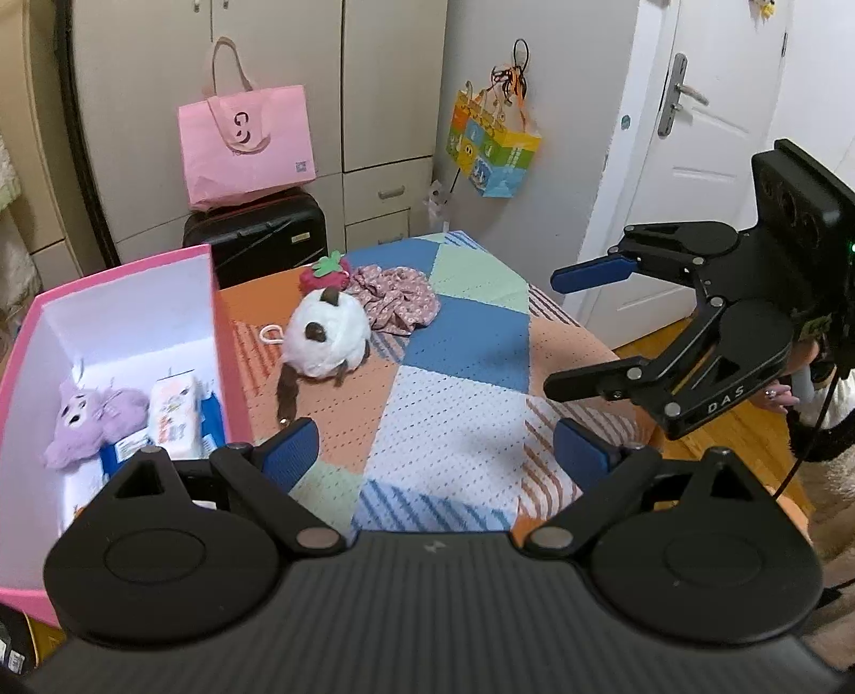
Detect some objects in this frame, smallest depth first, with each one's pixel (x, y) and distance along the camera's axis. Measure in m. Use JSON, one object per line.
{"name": "white tissue pack", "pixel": [174, 423], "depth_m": 0.246}
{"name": "blue plastic package", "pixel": [211, 426], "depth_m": 0.270}
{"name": "white plush toy", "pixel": [327, 335], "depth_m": 0.318}
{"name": "pink scrunchie", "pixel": [397, 300], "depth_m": 0.404}
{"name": "red strawberry plush", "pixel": [334, 270], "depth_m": 0.413}
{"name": "white door", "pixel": [281, 42], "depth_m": 0.743}
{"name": "pink tote bag", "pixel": [253, 144], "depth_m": 0.780}
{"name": "black suitcase", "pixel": [282, 230], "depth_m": 0.858}
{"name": "colorful gift bag", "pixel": [492, 139], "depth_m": 0.871}
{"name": "white wardrobe", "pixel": [370, 71], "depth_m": 0.938}
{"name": "white door", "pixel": [392, 63], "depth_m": 0.959}

